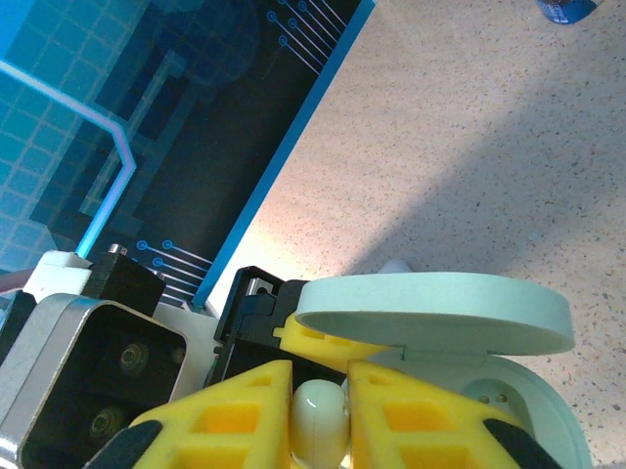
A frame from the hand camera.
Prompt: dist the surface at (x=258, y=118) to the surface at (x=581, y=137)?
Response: 53.6 centimeters

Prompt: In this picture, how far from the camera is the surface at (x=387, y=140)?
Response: 51.4 centimeters

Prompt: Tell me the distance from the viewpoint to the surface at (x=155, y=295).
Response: 12.8 centimeters

